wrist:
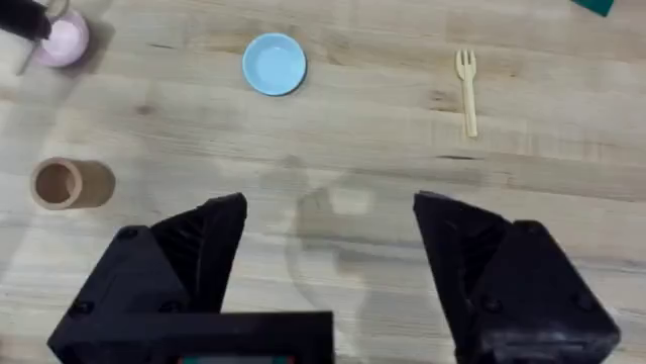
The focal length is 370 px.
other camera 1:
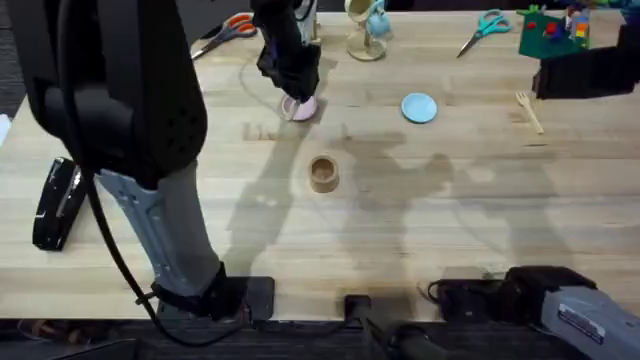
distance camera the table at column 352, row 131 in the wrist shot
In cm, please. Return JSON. {"value_cm": 47.5}
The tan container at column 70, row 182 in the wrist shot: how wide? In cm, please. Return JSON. {"value_cm": 5.5}
